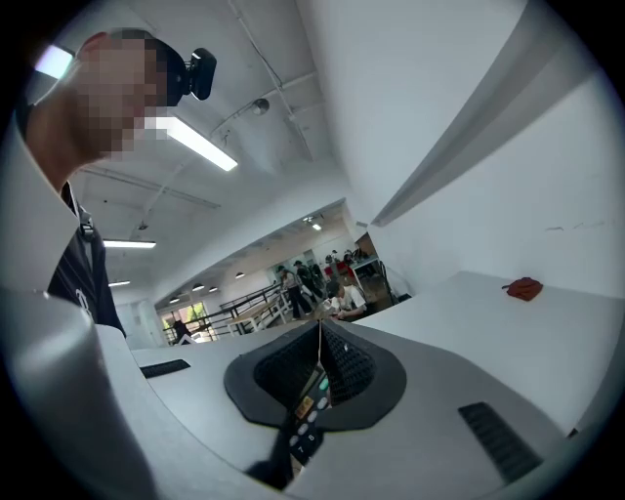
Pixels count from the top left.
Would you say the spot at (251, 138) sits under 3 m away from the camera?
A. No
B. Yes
B
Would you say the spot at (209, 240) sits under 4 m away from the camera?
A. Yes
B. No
A
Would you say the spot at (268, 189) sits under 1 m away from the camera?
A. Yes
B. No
B
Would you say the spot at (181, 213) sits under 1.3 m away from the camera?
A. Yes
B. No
B
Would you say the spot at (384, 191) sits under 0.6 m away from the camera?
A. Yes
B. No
B
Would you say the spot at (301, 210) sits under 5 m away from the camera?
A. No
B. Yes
B
